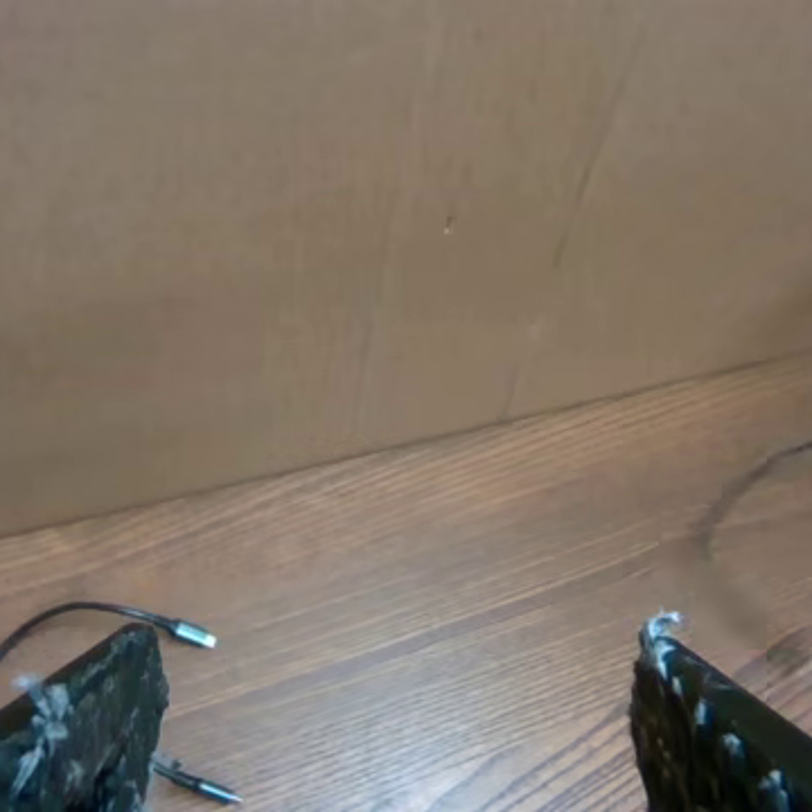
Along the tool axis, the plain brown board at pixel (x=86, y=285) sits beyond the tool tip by thirty-two centimetres.
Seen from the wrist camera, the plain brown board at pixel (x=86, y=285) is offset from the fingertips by eighteen centimetres to the left.
